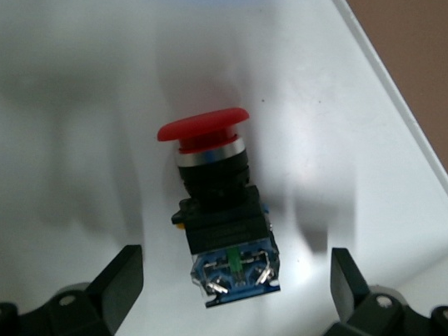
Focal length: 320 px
In the wrist camera's image, what's the vertical gap between the red-capped button seen at x=214, y=204 and the gripper's pointing direction, in inches? Number only. Count down as positive.

-1.3

In the left-right direction, how far is the red-capped button seen at x=214, y=204 from the fingers, in inches? Number only. Use signs: + is right.

-0.4

